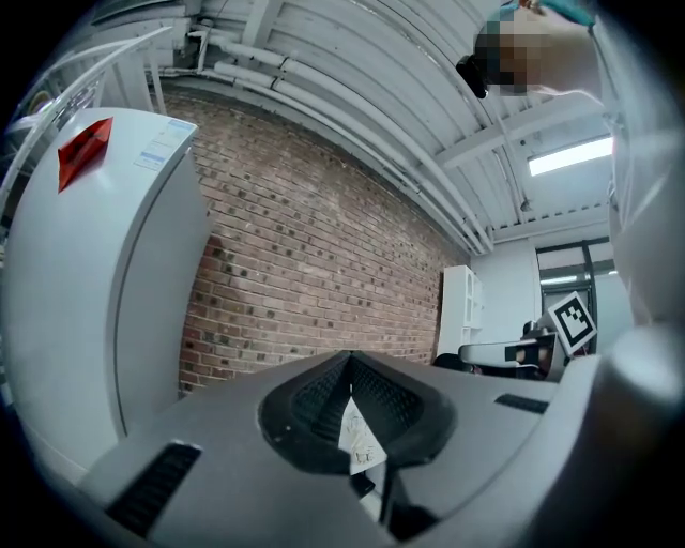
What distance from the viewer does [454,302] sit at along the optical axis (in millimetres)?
1494

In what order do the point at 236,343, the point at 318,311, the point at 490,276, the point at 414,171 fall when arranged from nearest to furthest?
the point at 236,343
the point at 318,311
the point at 414,171
the point at 490,276

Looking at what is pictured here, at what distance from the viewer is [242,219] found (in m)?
0.747

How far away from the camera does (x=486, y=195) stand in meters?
1.575

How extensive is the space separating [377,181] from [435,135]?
760 mm

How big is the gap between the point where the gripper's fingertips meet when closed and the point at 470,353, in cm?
17.4

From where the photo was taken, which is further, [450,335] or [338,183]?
[450,335]

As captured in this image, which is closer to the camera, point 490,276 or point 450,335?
point 450,335

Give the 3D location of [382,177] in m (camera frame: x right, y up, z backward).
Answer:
(0.372, 0.926, -1.386)

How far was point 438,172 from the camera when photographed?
3.828 feet

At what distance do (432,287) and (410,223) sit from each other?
0.733 meters

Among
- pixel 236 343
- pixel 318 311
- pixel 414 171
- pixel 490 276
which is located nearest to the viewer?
pixel 236 343

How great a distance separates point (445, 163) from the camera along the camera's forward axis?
1203 millimetres

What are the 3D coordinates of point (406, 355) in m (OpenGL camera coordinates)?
(0.558, -0.733, -1.303)

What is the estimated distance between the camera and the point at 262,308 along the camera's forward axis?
2.519ft

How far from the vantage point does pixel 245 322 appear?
0.715 metres

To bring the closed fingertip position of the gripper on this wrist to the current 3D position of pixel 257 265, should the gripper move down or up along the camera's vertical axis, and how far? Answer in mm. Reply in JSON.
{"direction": "up", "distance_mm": 95}

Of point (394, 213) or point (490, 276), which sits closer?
point (394, 213)

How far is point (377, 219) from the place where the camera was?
1.267 metres

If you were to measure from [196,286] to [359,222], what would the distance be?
107.7 centimetres

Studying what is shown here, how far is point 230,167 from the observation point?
715 millimetres

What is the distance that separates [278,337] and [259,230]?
0.581m

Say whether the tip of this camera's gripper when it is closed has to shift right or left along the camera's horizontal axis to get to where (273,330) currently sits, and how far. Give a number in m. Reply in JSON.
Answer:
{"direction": "left", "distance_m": 0.375}

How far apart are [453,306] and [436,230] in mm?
948

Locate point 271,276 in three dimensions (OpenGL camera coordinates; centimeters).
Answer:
(-38.0, -1.4, -80.8)

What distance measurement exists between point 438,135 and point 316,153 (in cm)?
117.7

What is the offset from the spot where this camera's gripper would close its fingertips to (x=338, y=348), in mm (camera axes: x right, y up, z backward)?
(-39, -419, -861)
